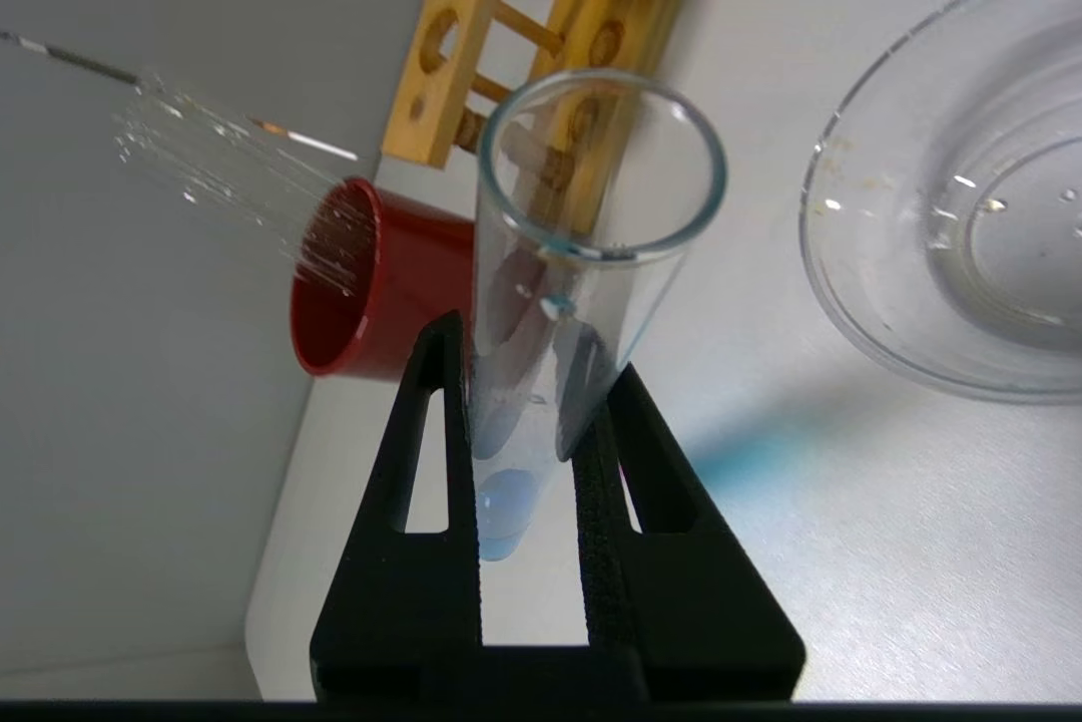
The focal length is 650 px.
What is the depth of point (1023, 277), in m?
0.154
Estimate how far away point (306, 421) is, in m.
0.485
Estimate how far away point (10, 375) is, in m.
0.381
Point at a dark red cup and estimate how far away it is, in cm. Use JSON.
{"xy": [394, 239], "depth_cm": 23.8}
